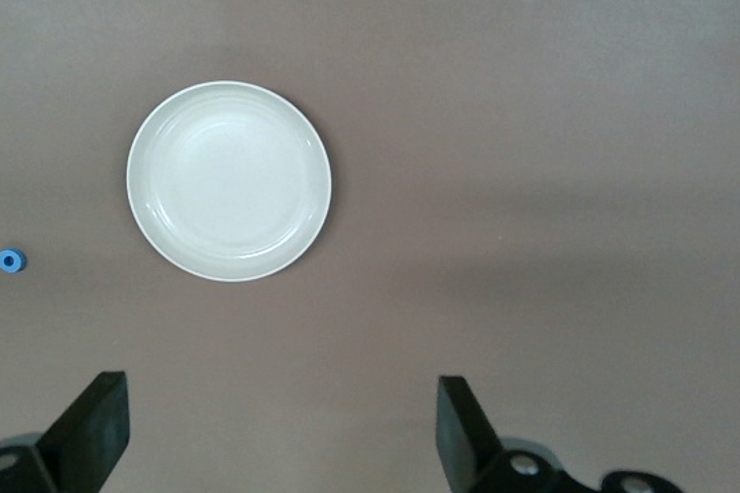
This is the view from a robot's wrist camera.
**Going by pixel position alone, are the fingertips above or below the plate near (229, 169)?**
below

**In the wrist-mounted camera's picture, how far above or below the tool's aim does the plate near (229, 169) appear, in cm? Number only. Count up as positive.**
4.3

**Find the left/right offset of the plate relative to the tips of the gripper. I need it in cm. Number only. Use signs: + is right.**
-7.9

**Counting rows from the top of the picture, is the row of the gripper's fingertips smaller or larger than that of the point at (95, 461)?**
smaller

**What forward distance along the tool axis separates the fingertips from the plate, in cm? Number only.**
37.6

